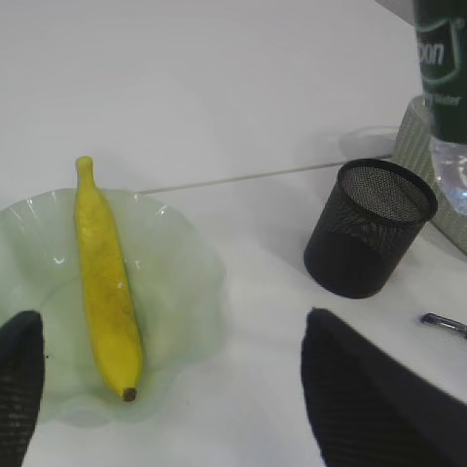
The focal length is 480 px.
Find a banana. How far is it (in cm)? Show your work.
Position in the image: (109, 308)
Endpoints: (81, 158), (126, 401)
Size in the image = √((126 - 81)² + (401 - 158)²) = 247 px
Physical size ≈ 19.6 cm
Depth = focal length · physical size / size in the image = 480 · 19.6 / 247 = 38.1 cm
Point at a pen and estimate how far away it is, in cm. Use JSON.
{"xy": [466, 331], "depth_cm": 43.2}
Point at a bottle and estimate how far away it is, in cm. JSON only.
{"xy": [444, 23], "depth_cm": 15.7}
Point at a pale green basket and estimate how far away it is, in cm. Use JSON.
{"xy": [412, 153], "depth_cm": 54.1}
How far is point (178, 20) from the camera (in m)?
0.868
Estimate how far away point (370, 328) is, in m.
0.431
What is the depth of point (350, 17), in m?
0.948
